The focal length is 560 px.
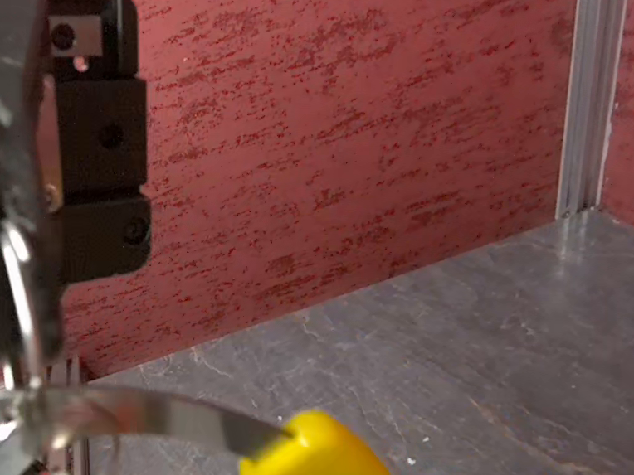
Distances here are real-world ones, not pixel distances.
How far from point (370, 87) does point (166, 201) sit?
0.278 m

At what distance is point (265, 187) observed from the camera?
726 mm

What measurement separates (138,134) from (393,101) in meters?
0.632

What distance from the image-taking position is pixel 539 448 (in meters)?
0.569

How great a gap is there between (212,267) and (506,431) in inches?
14.69

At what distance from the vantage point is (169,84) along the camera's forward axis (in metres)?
0.622

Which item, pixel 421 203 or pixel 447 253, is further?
pixel 447 253

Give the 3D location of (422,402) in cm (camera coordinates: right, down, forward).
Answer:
(10.0, 16.0, 62.0)

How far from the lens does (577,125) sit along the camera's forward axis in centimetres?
85.0

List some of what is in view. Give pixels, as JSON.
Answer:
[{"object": "small split ring", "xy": [24, 292]}]

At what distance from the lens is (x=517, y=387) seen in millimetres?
630

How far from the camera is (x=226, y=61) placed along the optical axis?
25.18 inches

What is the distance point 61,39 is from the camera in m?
0.134

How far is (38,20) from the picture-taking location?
96 mm

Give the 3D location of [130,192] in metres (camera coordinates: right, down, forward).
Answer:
(-0.051, -0.012, 0.146)

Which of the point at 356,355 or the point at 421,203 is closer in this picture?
the point at 356,355

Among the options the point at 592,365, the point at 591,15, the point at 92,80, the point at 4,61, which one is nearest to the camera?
the point at 4,61

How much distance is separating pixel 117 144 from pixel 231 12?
1.718 feet
